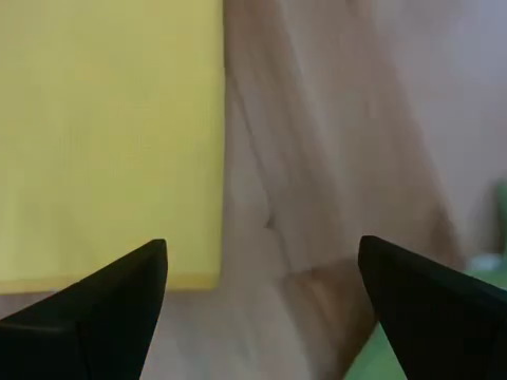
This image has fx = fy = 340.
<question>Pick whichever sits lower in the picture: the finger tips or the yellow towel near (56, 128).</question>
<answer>In the picture, the finger tips appear lower than the yellow towel near (56, 128).</answer>
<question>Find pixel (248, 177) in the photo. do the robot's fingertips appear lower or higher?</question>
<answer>The robot's fingertips are lower in the photo.</answer>
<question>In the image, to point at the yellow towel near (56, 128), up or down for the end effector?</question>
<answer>Up, as the camera sees it.</answer>
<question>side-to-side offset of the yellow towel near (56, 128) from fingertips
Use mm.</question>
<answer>It's 93 mm to the left.</answer>
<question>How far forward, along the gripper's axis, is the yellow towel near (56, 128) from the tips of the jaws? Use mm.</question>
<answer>About 67 mm, forward only.</answer>
